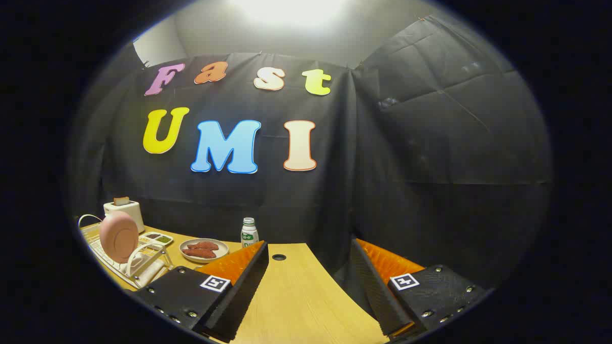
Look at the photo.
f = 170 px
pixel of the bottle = (249,231)
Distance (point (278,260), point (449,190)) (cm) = 65.7
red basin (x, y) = red basin not found
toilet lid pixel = no toilet lid in view
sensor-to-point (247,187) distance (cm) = 75.2
